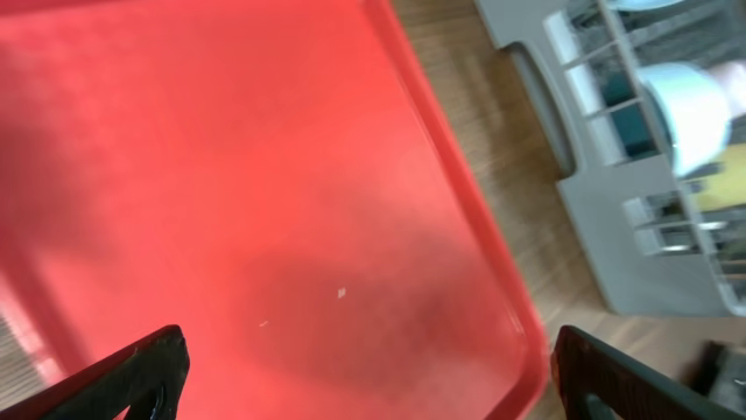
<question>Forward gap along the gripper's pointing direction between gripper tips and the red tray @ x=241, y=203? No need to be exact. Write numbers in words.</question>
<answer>Fifteen centimetres</answer>
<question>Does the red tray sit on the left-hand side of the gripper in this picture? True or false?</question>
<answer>True</answer>
